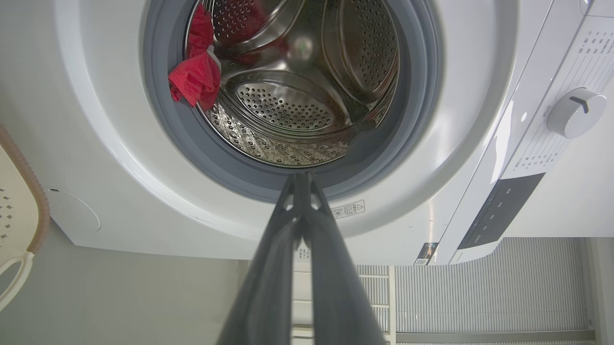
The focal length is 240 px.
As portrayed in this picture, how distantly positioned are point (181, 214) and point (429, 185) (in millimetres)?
380

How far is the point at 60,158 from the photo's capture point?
0.331m

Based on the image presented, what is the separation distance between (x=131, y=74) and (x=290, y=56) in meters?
0.413

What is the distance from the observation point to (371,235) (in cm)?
38.4

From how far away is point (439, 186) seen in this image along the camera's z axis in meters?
0.326

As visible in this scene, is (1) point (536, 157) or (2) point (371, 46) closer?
(1) point (536, 157)

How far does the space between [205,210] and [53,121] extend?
234mm

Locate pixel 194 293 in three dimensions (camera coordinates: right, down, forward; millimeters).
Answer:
(-473, 547, 1001)

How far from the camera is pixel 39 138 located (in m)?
0.314

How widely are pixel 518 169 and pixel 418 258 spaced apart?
0.210 meters

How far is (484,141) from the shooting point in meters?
0.285

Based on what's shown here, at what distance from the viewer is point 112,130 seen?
31.6cm

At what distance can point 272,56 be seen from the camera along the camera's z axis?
0.613 metres

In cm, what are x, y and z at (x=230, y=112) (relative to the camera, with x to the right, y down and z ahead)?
(-21.1, -15.0, 66.6)

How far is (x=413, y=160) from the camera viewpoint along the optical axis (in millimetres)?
323

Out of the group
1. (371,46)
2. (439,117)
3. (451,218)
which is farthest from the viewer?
(371,46)

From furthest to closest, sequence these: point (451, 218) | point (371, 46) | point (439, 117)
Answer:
point (371, 46)
point (451, 218)
point (439, 117)

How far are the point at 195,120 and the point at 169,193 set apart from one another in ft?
0.404

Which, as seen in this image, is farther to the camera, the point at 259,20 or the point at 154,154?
the point at 259,20

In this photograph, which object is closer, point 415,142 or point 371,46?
point 415,142

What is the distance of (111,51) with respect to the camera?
0.264 metres

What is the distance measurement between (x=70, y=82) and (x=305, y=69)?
485 millimetres

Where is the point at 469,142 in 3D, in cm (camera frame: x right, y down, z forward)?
(20.5, -3.0, 29.1)
